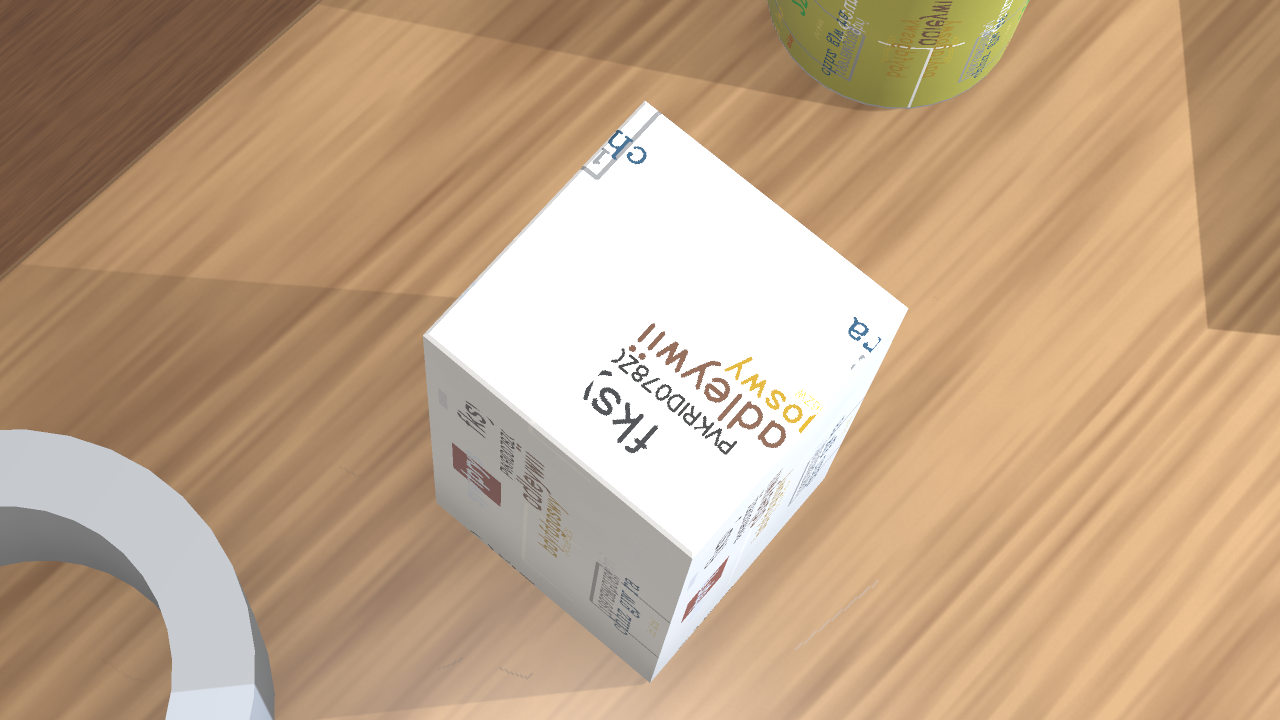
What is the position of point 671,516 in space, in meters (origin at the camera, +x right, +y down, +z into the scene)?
(0.006, 0.029, 0.426)

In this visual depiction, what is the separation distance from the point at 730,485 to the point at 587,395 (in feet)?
0.105

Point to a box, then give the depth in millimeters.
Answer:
(648, 386), 435 millimeters

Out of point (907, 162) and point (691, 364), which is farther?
point (907, 162)

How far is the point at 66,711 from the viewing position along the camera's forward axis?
1.729 feet

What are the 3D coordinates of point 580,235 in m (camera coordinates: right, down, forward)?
(-0.012, -0.024, 0.444)

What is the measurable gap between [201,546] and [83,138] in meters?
0.937

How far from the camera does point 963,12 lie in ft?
1.767

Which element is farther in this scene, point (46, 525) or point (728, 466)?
point (46, 525)

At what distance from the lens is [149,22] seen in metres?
1.409

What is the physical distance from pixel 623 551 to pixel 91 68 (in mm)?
1020

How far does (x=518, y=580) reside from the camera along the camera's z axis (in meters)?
0.544

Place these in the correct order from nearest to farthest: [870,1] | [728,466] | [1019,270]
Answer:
1. [728,466]
2. [870,1]
3. [1019,270]

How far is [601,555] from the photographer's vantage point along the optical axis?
0.473 metres

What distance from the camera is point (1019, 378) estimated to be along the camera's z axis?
0.569 meters

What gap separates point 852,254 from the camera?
0.577 m

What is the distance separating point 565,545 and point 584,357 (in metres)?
0.066

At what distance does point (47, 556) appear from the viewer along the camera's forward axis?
534mm
